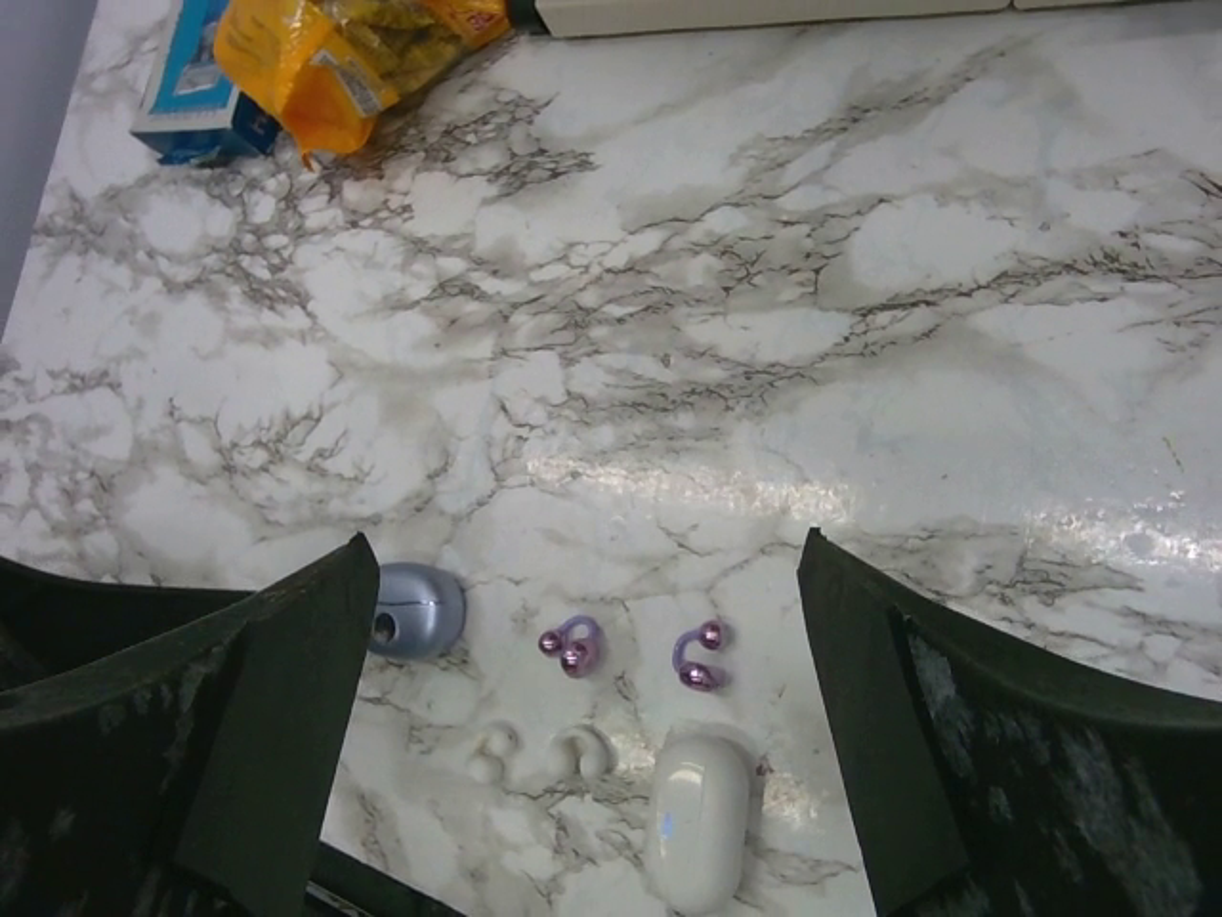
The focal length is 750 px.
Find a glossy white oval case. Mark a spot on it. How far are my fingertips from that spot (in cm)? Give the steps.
Where the fingertips would meet: at (585, 562), depth ≈ 14.9 cm
Glossy white oval case: at (697, 828), depth ≈ 28.8 cm
Ahead = object depth − fingertip depth = 28.8 − 14.9 = 13.9 cm
Right of the fingertips ≈ 3.8 cm
Down from the fingertips ≈ 12.2 cm
Straight-line distance = √(ahead² + right² + down²) = √(13.9² + 3.8² + 12.2²) = 18.9 cm
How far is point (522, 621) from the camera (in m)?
0.364
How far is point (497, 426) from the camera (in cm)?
39.0
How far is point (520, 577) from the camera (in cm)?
36.8
